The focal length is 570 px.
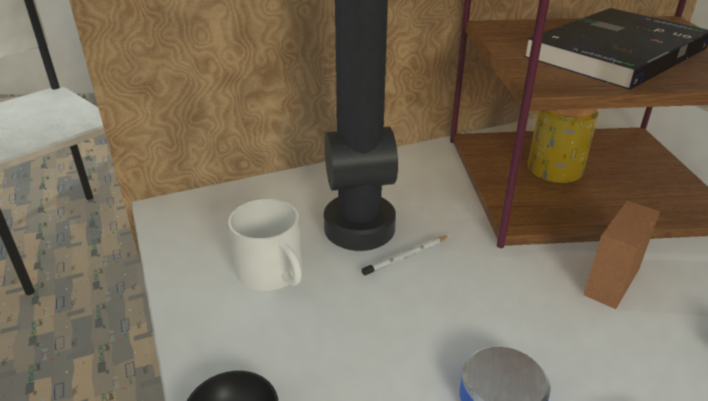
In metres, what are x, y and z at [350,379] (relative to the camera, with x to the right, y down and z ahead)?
(-0.004, 0.188, 0.604)

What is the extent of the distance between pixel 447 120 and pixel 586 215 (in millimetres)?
320

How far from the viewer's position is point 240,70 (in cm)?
84.1

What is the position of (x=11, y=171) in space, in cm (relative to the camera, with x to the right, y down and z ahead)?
(-144.8, -12.2, 242.5)

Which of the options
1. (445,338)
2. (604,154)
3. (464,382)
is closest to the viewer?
(464,382)

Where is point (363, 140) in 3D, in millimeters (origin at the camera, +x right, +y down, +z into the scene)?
(12, -73, 706)

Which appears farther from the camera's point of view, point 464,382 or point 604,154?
point 604,154

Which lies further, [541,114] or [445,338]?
[541,114]

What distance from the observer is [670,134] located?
1066 mm

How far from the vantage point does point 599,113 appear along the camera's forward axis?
114.1 cm

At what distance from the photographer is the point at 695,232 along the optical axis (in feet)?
2.634

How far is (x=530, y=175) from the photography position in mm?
912

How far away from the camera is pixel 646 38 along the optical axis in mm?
766

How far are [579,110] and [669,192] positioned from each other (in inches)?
7.94

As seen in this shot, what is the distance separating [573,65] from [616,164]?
0.921 ft

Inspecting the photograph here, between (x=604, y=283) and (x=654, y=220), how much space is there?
0.097 meters

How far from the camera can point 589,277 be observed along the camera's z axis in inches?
27.21

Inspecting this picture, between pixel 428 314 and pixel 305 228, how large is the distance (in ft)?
0.766

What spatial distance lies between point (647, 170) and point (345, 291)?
1.815 ft

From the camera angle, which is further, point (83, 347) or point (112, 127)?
point (83, 347)

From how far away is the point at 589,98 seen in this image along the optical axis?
0.675 metres

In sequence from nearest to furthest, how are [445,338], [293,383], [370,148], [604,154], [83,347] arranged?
1. [293,383]
2. [445,338]
3. [370,148]
4. [604,154]
5. [83,347]

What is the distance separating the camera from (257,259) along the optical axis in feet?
2.259
